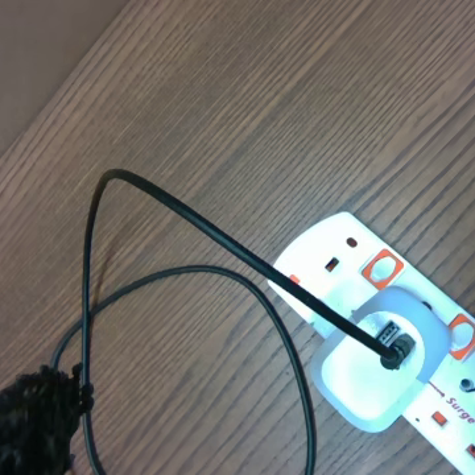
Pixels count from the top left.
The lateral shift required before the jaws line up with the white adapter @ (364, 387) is 3.7 centimeters to the right.
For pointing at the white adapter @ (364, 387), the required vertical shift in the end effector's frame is down.
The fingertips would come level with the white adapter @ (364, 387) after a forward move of 8.6 centimeters.
